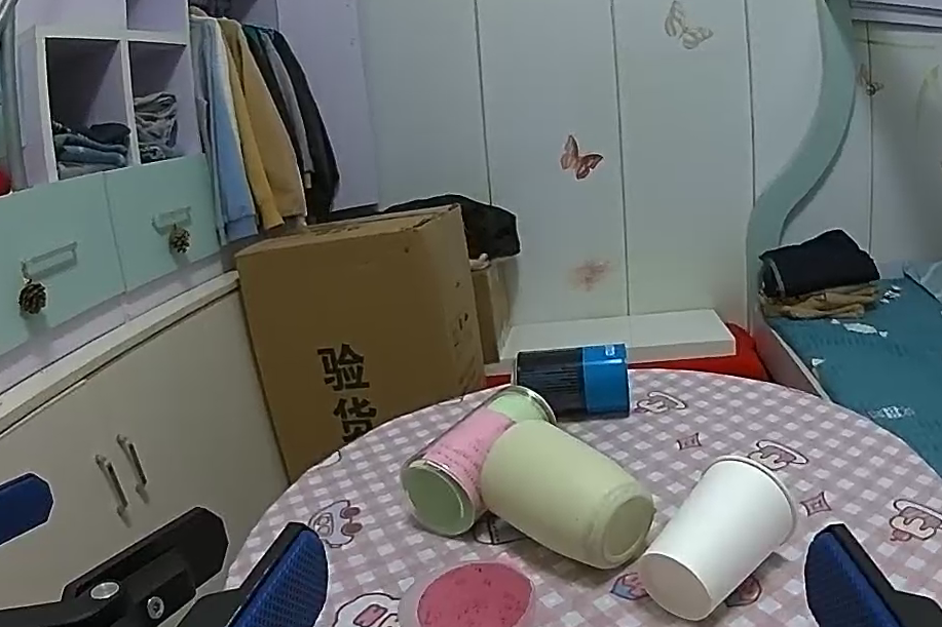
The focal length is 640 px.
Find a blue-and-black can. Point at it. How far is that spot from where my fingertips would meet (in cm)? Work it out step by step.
Where the fingertips would meet: pixel (565, 532), depth ≈ 12.9 cm
Blue-and-black can: pixel (575, 381), depth ≈ 60.0 cm
Ahead = object depth - fingertip depth = 60.0 - 12.9 = 47.1 cm
Right of the fingertips ≈ 1.3 cm
Down from the fingertips ≈ -1.4 cm
Total distance = sqrt(ahead^2 + right^2 + down^2) = sqrt(47.1^2 + 1.3^2 + (-1.4)^2) = 47.1 cm
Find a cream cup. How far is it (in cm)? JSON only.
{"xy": [568, 497], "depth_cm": 39.1}
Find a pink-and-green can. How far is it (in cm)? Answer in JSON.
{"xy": [460, 476], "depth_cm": 43.5}
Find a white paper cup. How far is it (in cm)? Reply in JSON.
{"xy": [722, 538], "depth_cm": 34.5}
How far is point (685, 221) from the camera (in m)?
1.844
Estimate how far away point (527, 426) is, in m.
0.445
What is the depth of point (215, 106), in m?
1.218
